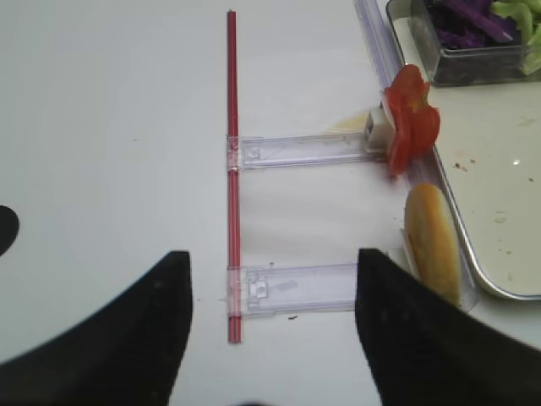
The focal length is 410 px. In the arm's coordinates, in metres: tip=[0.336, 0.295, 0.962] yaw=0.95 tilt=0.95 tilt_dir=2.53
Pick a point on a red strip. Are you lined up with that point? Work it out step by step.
Red strip: at (235, 320)
Spot straight below the gripper: (277, 381)
Offset right in the picture: about -0.032 m
Offset up in the picture: about 0.043 m
Picture right, in the arm's axes = (cos(yaw), sin(yaw)) = (cos(0.95), sin(0.95)) = (0.582, 0.813)
Picture up, in the arm's axes = (-sin(yaw), cos(yaw)) = (-0.813, 0.582)
Move = offset right * picture right + offset up * picture up = -0.032 * (0.582, 0.813) + 0.043 * (-0.813, 0.582) = (-0.054, -0.001) m
New position = tip + move = (0.336, 0.295) + (-0.054, -0.001) = (0.282, 0.294) m
Distance to move = sqrt((-0.054)^2 + (-0.001)^2) = 0.054 m
Lined up (within 0.02 m)? 0.054 >= 0.02, so no
